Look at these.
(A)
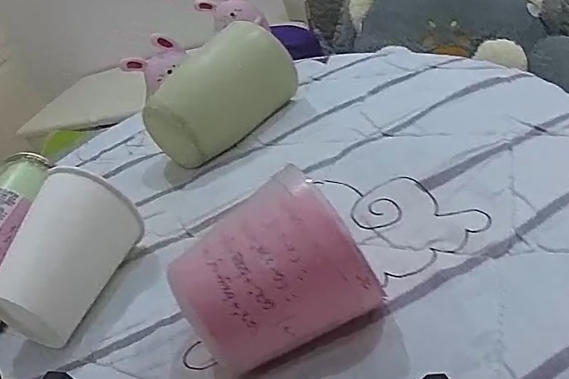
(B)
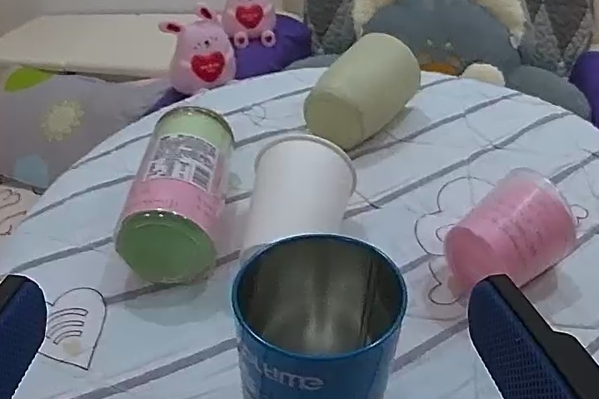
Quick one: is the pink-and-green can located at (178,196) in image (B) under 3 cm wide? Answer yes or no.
no
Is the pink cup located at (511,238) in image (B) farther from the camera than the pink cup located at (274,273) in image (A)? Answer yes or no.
yes
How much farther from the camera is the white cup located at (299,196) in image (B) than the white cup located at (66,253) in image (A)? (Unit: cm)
5.1
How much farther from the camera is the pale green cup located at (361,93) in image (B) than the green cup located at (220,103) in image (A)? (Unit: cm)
7.7
